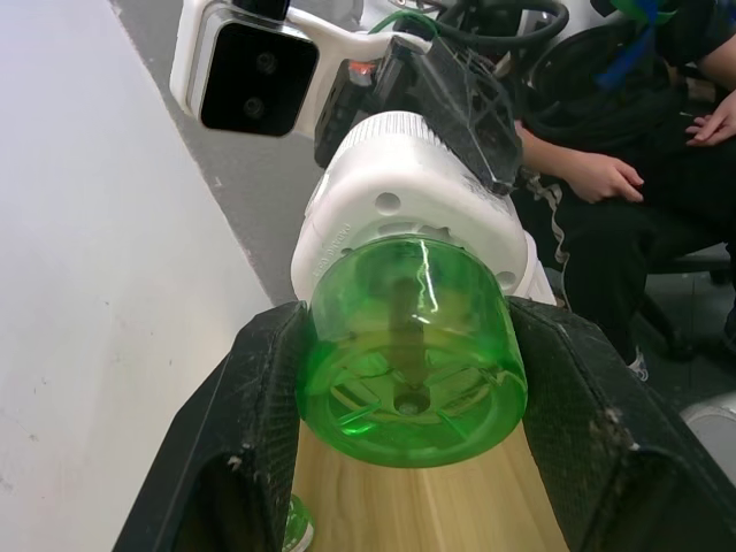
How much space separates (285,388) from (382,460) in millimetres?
30

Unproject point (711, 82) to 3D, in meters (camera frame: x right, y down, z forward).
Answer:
(0.690, -0.395, 0.900)

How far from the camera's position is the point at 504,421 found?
8.5 cm

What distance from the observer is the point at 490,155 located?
0.111m

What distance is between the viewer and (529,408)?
3.34 inches

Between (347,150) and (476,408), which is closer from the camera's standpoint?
(476,408)

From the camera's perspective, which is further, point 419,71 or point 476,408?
point 419,71

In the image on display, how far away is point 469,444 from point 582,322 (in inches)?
1.26

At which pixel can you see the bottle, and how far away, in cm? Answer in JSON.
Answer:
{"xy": [408, 344], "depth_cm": 7.7}

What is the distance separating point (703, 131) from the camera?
879 mm

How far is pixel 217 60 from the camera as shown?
0.494ft

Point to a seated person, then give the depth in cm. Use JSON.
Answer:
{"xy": [597, 173], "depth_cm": 87.2}

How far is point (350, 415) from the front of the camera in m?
0.089

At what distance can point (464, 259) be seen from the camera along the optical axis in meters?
0.091

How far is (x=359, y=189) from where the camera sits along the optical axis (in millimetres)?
99

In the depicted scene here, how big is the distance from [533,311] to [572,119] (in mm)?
957

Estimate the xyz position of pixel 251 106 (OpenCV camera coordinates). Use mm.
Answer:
(-42, -63, 167)

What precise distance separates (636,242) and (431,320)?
3.019 feet

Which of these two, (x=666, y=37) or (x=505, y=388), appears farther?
(x=666, y=37)
